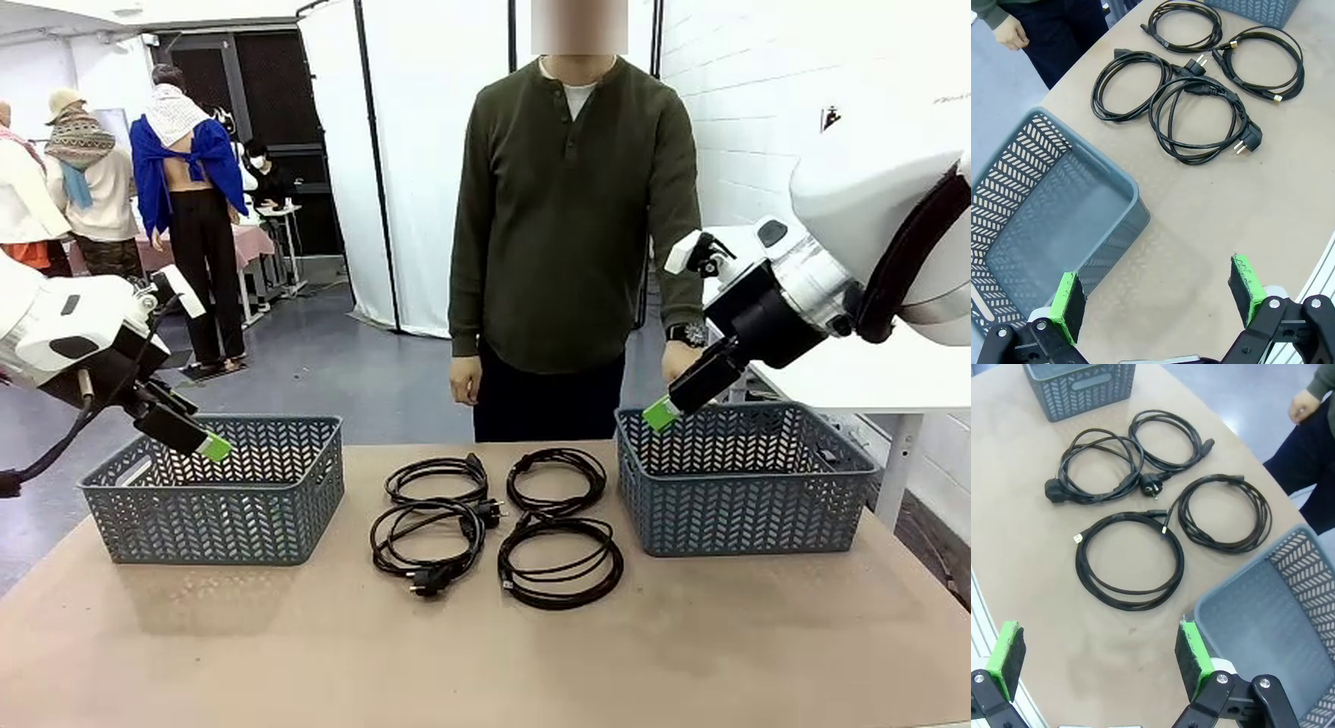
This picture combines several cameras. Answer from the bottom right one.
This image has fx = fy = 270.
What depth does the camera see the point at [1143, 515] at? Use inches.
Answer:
18.2 inches
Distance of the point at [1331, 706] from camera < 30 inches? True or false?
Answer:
True
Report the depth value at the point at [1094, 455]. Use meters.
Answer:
0.507 meters
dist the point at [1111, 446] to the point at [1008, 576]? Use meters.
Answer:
0.312 meters
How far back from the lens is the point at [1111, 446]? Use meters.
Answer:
0.519 meters
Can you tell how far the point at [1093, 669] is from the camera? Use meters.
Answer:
0.374 meters
